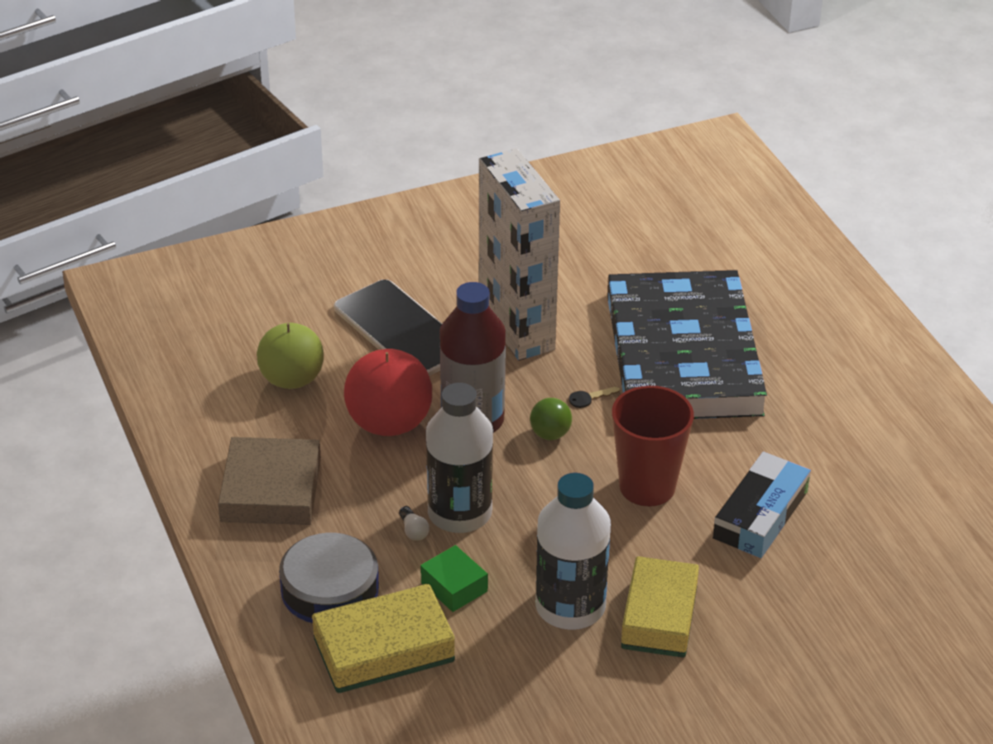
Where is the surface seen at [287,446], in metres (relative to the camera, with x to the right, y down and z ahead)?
(-0.192, 0.069, 2.002)

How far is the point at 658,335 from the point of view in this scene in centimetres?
212.2

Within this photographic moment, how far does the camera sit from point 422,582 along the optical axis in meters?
1.903

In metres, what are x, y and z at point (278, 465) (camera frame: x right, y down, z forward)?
(-0.198, 0.085, 1.983)

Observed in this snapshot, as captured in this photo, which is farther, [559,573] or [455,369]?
[455,369]

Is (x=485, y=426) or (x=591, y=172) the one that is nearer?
(x=485, y=426)

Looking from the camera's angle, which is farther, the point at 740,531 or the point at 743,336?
the point at 743,336

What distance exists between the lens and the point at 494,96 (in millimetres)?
3620

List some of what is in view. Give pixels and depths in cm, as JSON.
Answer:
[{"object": "cup", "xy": [650, 442], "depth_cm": 191.4}, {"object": "sponge", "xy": [659, 607], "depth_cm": 184.6}]

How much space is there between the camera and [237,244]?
227.1 cm

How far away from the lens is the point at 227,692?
2.640 metres

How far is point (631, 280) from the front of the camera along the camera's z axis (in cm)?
218.6

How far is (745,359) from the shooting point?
2.096 m

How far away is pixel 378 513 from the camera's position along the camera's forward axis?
1.971m

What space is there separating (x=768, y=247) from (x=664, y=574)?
0.520 meters

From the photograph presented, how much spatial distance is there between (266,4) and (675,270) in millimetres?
1059

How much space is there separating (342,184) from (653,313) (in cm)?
136.3

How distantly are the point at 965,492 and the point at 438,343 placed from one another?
20.67 inches
